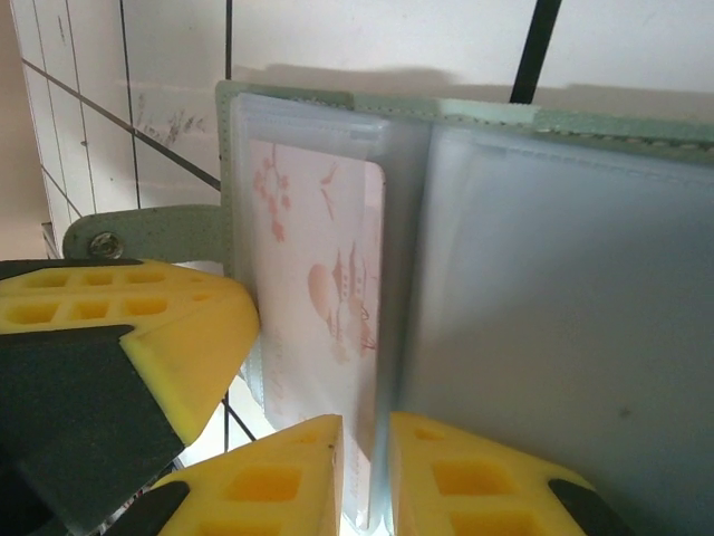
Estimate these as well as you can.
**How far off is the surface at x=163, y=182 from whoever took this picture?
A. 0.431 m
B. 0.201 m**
B

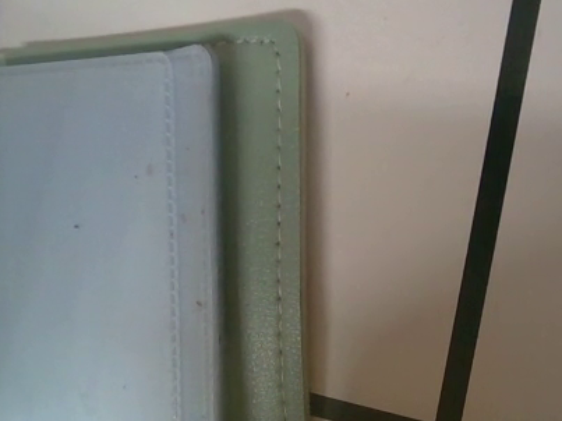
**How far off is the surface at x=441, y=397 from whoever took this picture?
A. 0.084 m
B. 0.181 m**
A

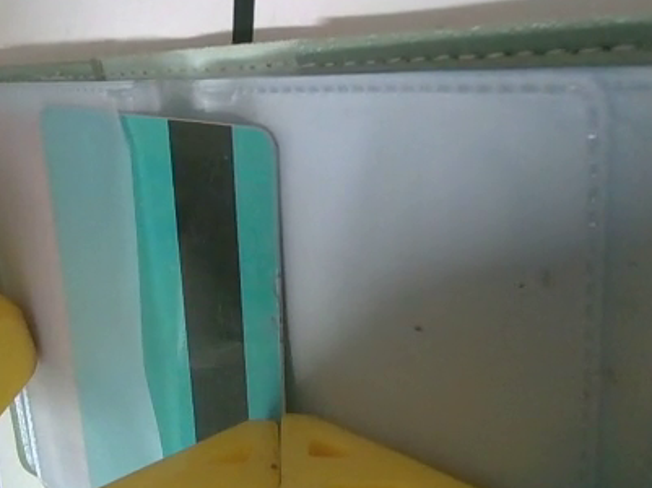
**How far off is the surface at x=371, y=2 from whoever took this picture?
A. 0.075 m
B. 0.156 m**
A

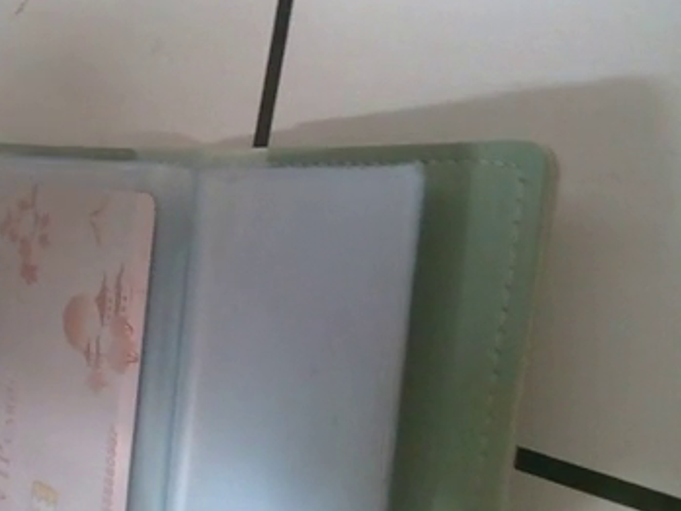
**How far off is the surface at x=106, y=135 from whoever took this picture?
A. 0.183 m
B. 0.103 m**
A

